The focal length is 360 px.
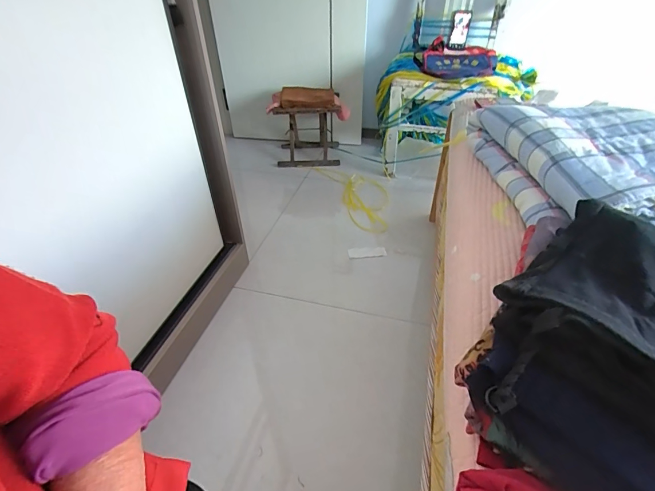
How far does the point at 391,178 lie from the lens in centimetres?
183.3

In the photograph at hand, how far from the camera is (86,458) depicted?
219mm

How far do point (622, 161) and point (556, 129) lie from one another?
0.126 m

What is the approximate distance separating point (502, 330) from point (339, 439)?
0.624 m

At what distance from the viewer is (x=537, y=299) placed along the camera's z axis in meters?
0.344

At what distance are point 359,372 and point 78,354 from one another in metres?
0.800

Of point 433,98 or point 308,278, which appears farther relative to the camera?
point 433,98

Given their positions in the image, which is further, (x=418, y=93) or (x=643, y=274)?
(x=418, y=93)

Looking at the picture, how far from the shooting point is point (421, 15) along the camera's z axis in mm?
1731

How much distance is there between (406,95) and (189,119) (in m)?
0.963

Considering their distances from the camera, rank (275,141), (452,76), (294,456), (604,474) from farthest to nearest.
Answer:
(275,141), (452,76), (294,456), (604,474)

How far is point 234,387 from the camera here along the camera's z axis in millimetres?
971

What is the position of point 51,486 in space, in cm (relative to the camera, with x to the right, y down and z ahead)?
(-16.4, 14.3, 21.6)

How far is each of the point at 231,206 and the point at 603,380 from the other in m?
1.079

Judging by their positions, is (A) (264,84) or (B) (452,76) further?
(A) (264,84)

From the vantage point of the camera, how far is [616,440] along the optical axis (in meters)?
0.283

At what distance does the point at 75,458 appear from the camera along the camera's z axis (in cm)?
21.6

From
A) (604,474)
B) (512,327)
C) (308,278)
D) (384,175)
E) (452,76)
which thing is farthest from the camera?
(384,175)

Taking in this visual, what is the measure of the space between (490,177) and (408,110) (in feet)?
3.416

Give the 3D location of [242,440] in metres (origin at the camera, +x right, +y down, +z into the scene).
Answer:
(-0.204, 0.470, 0.874)

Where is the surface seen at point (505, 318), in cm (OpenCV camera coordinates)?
(17.6, 7.2, 35.9)

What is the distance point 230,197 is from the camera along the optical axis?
1.188m

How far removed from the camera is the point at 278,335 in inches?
41.87
